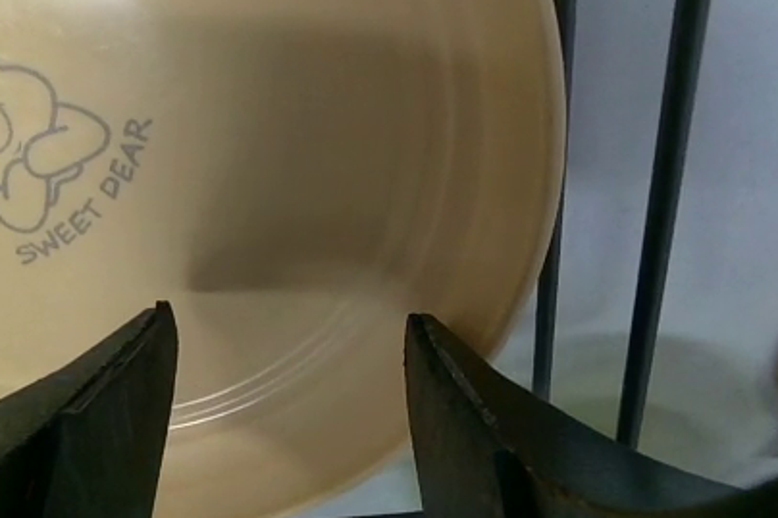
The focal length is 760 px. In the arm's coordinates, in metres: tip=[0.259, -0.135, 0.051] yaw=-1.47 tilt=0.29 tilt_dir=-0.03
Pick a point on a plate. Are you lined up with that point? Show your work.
Plate: pixel (91, 58)
Spot straight below the gripper: (289, 266)
Offset right in the picture ~ -0.039 m
Offset up in the picture ~ 0.043 m
Picture right, in the arm's axes = (cos(yaw), sin(yaw)) = (cos(-1.47), sin(-1.47)) = (0.101, -0.995)
Picture up, in the arm's axes = (-sin(yaw), cos(yaw)) = (0.995, 0.101)
Move = offset right * picture right + offset up * picture up = -0.039 * (0.101, -0.995) + 0.043 * (0.995, 0.101) = (0.039, 0.043) m
New position = tip + move = (0.259, -0.135) + (0.039, 0.043) = (0.298, -0.092) m
Distance to move = sqrt(0.039**2 + 0.043**2) = 0.058 m
Lined up (within 0.02 m)? 0.058 >= 0.02, so no
